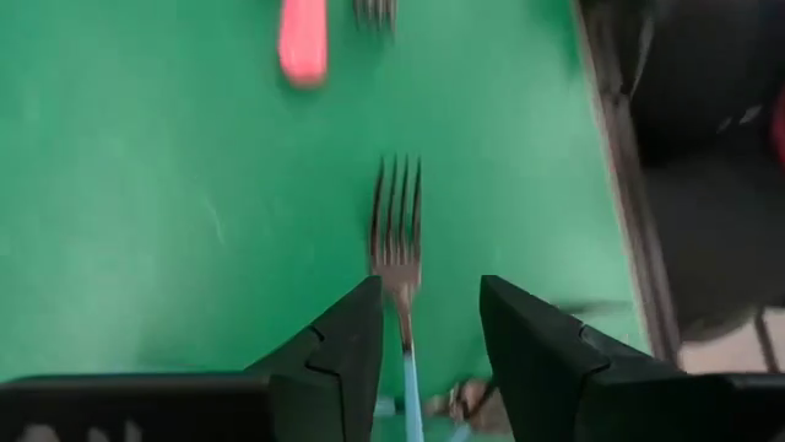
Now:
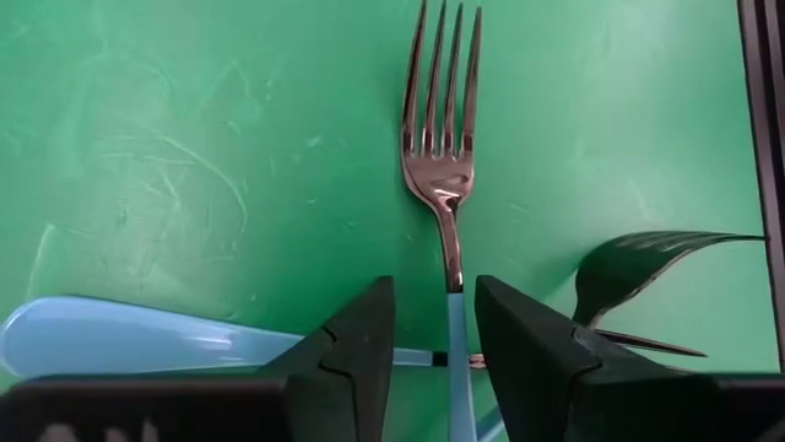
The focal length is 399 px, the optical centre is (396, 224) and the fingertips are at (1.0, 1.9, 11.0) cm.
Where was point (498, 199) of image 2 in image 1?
[439, 294]
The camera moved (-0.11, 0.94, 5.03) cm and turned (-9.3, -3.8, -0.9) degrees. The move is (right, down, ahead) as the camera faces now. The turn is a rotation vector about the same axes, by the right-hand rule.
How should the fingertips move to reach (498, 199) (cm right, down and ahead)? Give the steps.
Same point in image 1: (439, 294)
Lens distortion: small
With the camera's turn undone = (439, 294) rotated by (9.3, 3.8, 0.9) degrees = (465, 230)
Disparity in x = 465 - 498 = -33 px
Pixels from centre = 465 - 396 = 69 px
Depth = (focal length * move right - pixels from centre * move ahead) / disparity = (399 * (-0.11) - 69 * 5.03) / (-33) = (-43.89 - 347.07) / (-33) = -390.96 / (-33) = 11.8 cm
Right of the camera = (x - centre x) * depth / focal length = (498 - 396) * 11.8 / 399 = 3.0 cm
Down from the camera = (y - centre y) * depth / focal length = (199 - 224) * 11.8 / 399 = -0.7 cm
From the fingertips = (right, down, depth) - fingertips = (3.0, -0.7, 11.8) - (1.0, 1.9, 11.0) = (2.0, -2.6, 0.8) cm
Would closing now pinch that exact spot? no
